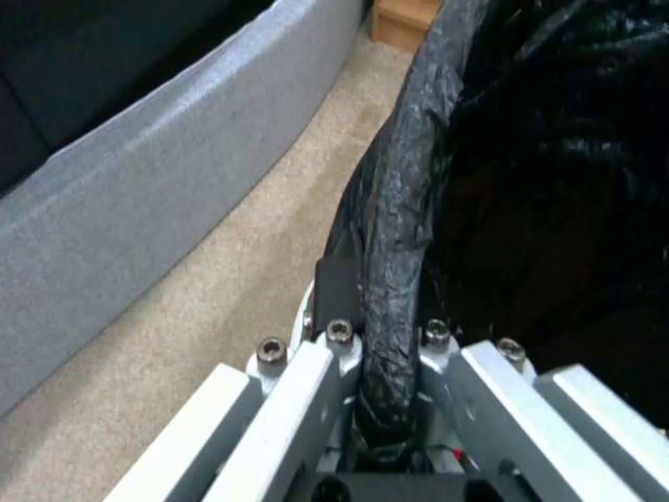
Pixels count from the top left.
1. How far away does point column 191, row 334 sit from the point where this was shot?
About 18.4 in.
2. depth of point column 459, row 384
About 3.4 in.
3. Compare point column 493, row 426 with point column 156, row 120: which one is closer to the camera?
Point column 493, row 426.
4. How far does the camera sit from point column 47, row 391?
About 16.7 in.
5. How much distance separates the camera from point column 35, row 334?
About 15.4 in.
6. I'm wondering how far point column 191, row 334 is from point column 35, row 334.
About 6.7 in.
